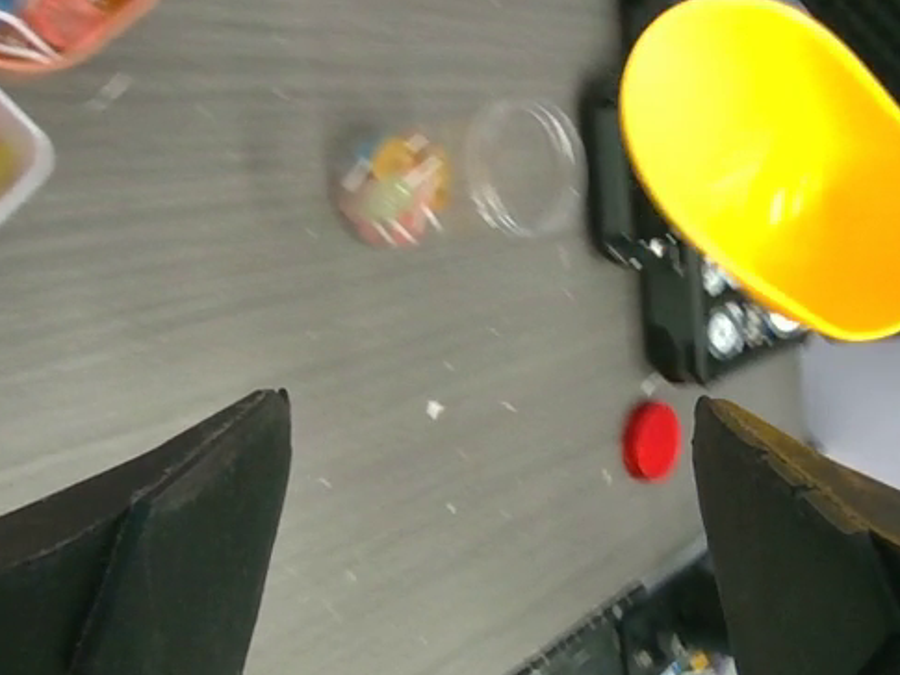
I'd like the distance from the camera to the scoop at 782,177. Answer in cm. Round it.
23 centimetres.
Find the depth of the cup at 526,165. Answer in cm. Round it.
37 centimetres.
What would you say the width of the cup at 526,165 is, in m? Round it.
0.07 metres.
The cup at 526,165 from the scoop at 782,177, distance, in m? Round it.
0.16 metres.
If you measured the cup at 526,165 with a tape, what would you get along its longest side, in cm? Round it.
13 centimetres.
